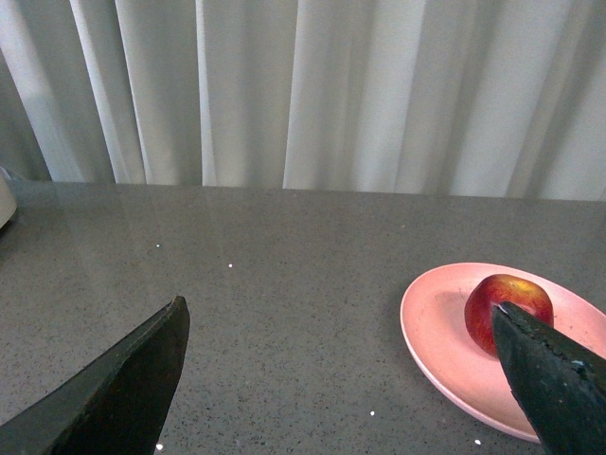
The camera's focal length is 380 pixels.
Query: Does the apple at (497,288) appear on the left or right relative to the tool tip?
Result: Right.
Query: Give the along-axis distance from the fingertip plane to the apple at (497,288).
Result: 0.209 meters.
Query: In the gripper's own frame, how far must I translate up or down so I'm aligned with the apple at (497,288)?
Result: Down 0.158 meters.
